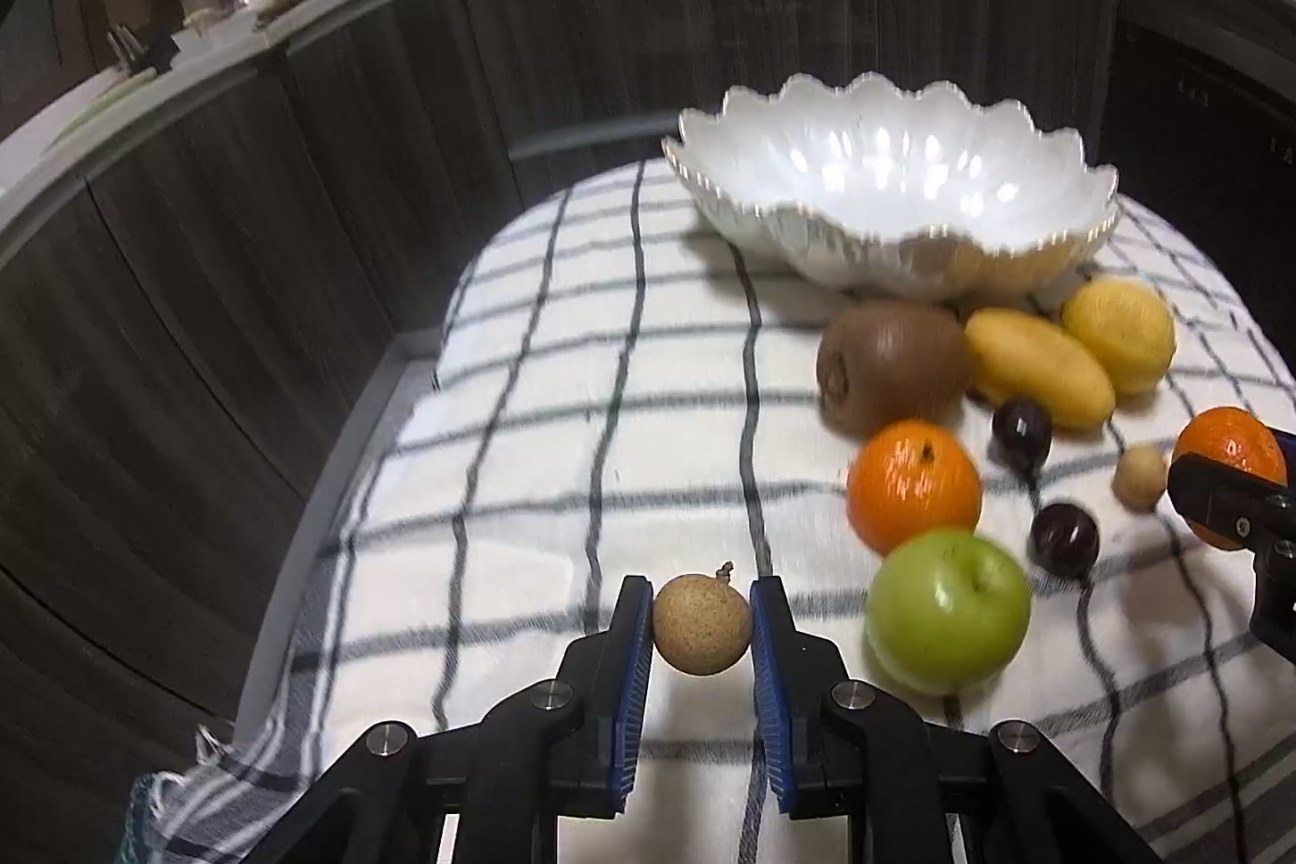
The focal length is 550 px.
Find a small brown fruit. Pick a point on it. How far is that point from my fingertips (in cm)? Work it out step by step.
Where the fingertips would meet: at (699, 595), depth: about 13.1 cm
Small brown fruit: at (699, 613), depth: about 10.9 cm
Forward = object depth - fingertip depth = 10.9 - 13.1 = -2.2 cm
Right of the fingertips: about 0.0 cm
Down from the fingertips: about -0.2 cm
Straight-line distance = sqrt(forward^2 + right^2 + down^2) = sqrt((-2.2)^2 + 0.0^2 + (-0.2)^2) = 2.2 cm
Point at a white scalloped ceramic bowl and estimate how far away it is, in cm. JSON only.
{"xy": [927, 195], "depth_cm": 35.0}
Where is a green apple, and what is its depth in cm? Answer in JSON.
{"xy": [947, 605], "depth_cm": 12.5}
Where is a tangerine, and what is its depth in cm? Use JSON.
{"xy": [912, 480], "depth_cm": 16.3}
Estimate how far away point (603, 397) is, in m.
0.25
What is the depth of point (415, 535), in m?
0.21
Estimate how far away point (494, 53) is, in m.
0.62
